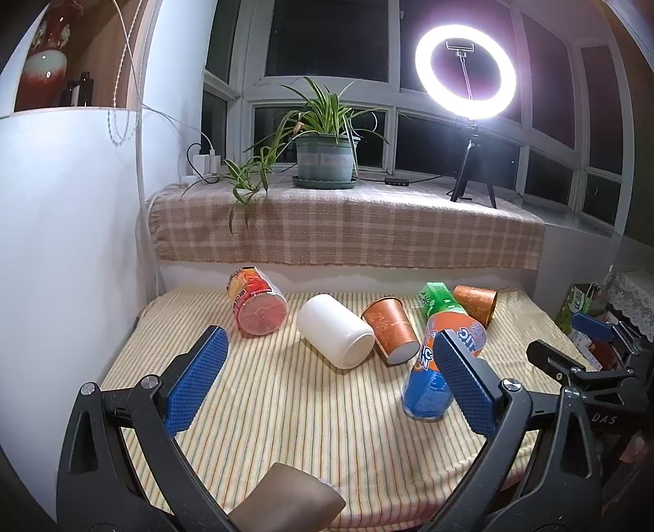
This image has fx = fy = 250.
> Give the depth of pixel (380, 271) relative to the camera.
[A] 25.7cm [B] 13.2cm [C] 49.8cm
[C]
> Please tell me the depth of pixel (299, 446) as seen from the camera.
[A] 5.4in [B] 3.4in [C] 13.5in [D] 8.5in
[D]
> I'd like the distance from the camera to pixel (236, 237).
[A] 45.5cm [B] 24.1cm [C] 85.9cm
[A]
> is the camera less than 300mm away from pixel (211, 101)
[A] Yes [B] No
[B]
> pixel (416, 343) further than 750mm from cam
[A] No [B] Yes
[A]
